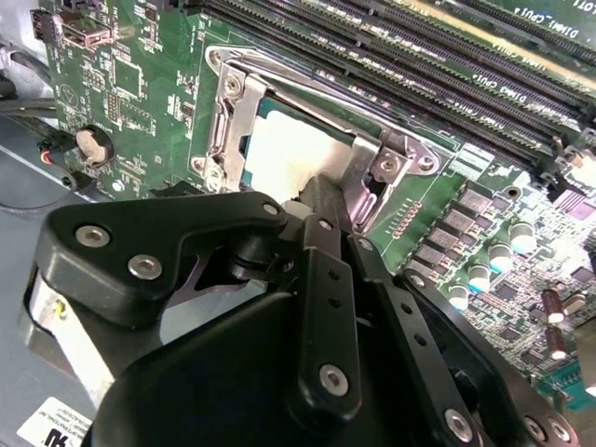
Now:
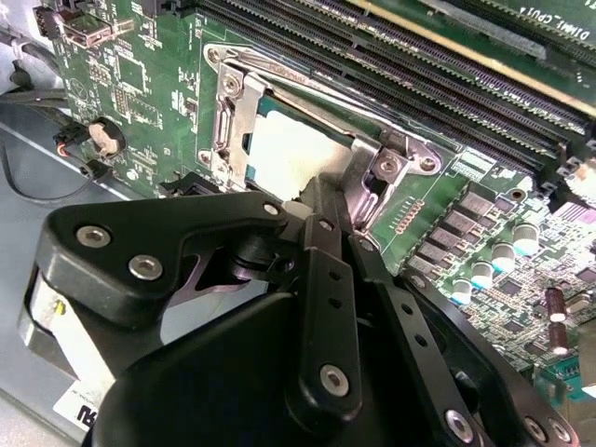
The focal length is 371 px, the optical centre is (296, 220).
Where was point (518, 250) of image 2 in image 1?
[515, 247]
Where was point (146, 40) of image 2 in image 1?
[146, 43]
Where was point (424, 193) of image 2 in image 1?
[421, 194]
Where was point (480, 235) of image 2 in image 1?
[476, 236]
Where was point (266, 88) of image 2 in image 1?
[268, 89]
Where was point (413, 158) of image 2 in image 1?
[412, 157]
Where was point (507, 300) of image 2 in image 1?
[504, 305]
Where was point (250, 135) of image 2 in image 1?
[248, 138]
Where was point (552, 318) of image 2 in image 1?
[551, 318]
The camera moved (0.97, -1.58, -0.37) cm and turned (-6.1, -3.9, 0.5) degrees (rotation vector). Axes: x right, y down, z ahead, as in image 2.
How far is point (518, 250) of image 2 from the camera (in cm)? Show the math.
Same point in image 1: (515, 247)
Lens distortion: small
With the camera's turn undone = (515, 247) rotated by (6.1, 3.9, -0.5) degrees = (550, 206)
Disparity in y = 206 - 250 = -44 px
Pixels from centre = 206 - 220 = -14 px
Depth = (focal length * move down - pixels from centre * move ahead) / disparity = (371 * (-1.58) - (-14) * (-0.37)) / (-44) = (-586.18 - 5.18) / (-44) = -591.36 / (-44) = 13.4 cm
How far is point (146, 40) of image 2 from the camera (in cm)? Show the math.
Same point in image 1: (146, 43)
Lens distortion: small
With the camera's turn undone = (146, 43) rotated by (6.1, 3.9, -0.5) degrees = (165, -2)
Disparity in y = -2 - 40 = -42 px
Pixels from centre = -2 - 220 = -222 px
Depth = (focal length * move down - pixels from centre * move ahead) / disparity = (371 * (-1.58) - (-222) * (-0.37)) / (-42) = (-586.18 - 82.14) / (-42) = -668.32 / (-42) = 15.9 cm
